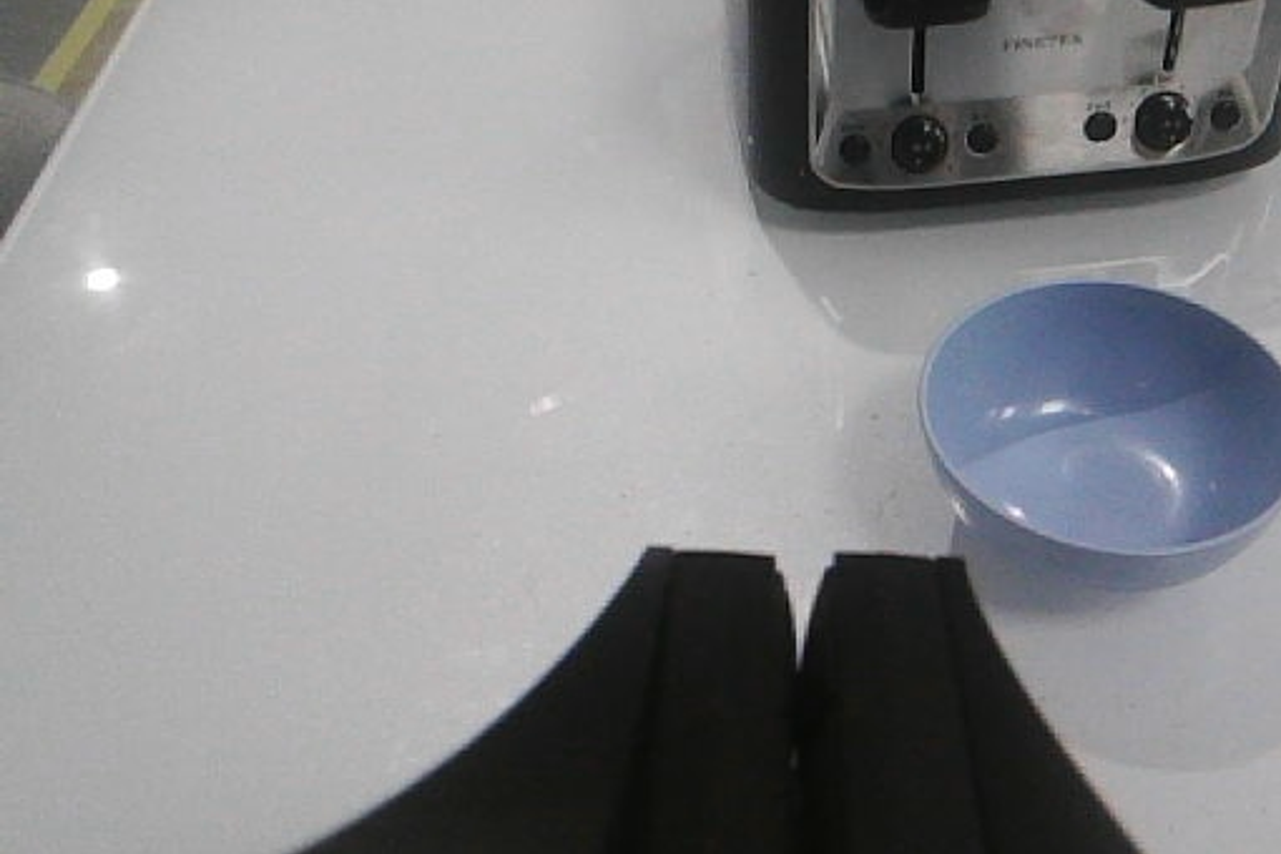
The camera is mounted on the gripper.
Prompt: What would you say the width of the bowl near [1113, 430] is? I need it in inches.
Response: 5.2

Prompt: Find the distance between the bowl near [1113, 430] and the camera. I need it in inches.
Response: 19.4

